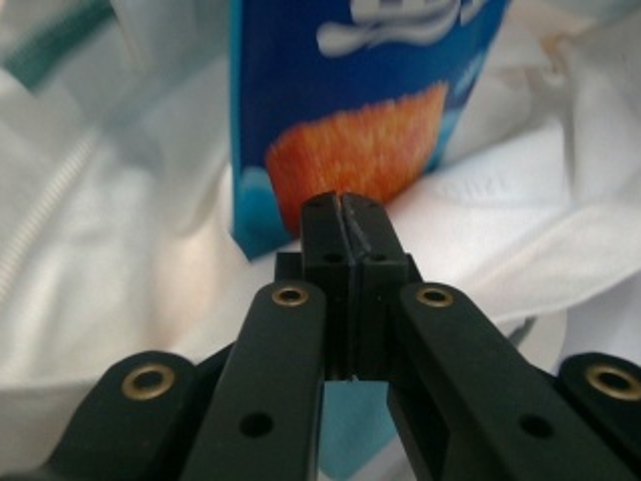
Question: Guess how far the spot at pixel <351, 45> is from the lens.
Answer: 11.6 cm.

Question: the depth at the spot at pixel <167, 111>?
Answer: 24.2 cm.

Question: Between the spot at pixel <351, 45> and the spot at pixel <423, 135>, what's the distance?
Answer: 6.2 cm.

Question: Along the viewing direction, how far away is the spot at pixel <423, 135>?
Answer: 16.9 cm.

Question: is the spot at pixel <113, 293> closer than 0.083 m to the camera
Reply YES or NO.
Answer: NO.

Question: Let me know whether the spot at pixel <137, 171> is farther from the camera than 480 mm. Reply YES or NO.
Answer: NO.

